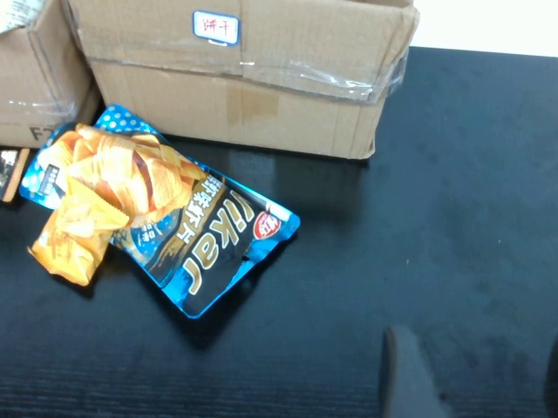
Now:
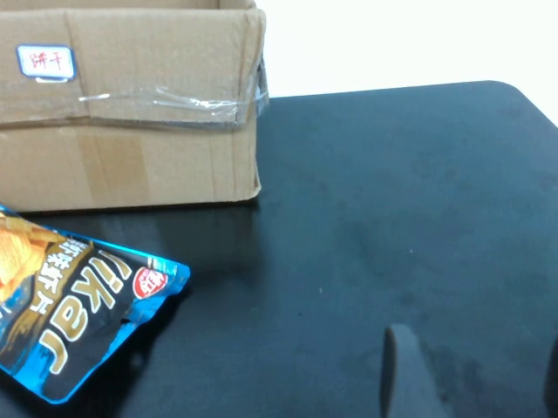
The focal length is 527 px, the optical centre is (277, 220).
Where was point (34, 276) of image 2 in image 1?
[182, 209]
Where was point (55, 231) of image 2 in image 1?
[196, 163]
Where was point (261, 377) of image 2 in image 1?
[343, 326]
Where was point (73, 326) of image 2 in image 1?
[208, 258]
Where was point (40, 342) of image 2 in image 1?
[183, 267]
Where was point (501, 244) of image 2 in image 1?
out of view
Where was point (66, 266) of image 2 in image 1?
[207, 205]
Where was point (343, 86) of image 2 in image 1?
[478, 43]
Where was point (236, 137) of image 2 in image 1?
[364, 109]
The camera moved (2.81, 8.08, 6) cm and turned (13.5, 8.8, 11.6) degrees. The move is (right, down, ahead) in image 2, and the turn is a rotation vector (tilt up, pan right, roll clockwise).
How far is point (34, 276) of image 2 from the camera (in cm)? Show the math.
Same point in image 1: (182, 209)
Lens distortion: small
Without the rotation = (182, 209) rotated by (-13.5, -8.8, -11.6) degrees = (104, 366)
Disparity in y = 366 - 276 = 90 px
Pixels from centre = 366 - 220 = 146 px
Depth = (focal length · move down - pixels from centre · move ahead) / disparity = (527 · 8.08 - 146 · 6) / 90 = (4258.16 - 876) / 90 = 3382.16 / 90 = 37.6 cm
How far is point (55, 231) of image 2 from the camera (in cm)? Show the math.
Same point in image 1: (196, 163)
Lens distortion: small
Without the rotation = (196, 163) rotated by (-13.5, -8.8, -11.6) degrees = (112, 314)
Disparity in y = 314 - 231 = 83 px
Pixels from centre = 314 - 220 = 94 px
Depth = (focal length · move down - pixels from centre · move ahead) / disparity = (527 · 8.08 - 94 · 6) / 83 = (4258.16 - 564) / 83 = 3694.16 / 83 = 44.5 cm
